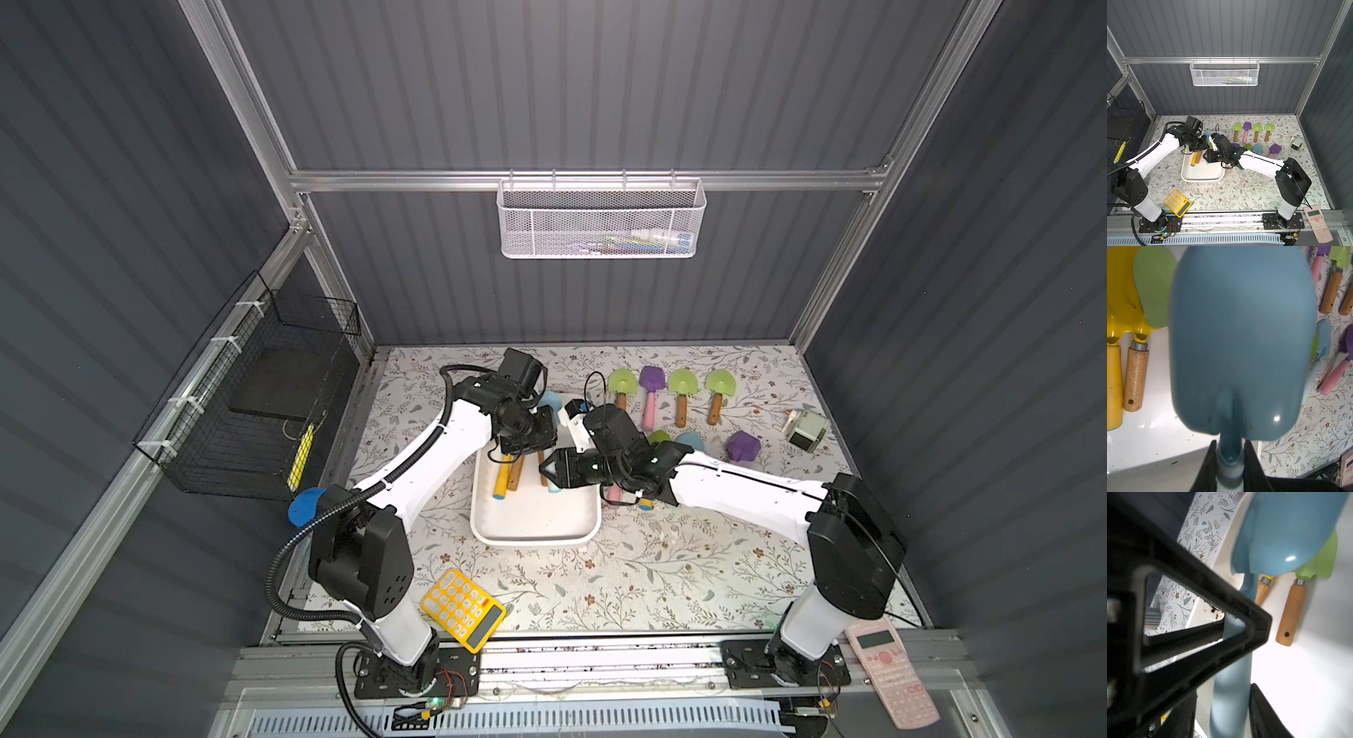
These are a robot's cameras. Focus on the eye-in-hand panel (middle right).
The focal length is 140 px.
- From this vantage point, how far off is the yellow shovel seen at <1109, 374>, in mm? Number only.
= 155
- From end to end, how long is the wooden handle seen at <1136, 374>, in mm? Number only.
= 75
- How far into the scene is the wooden handle seen at <1136, 374>, counting from the camera, in mm? Number only.
= 165
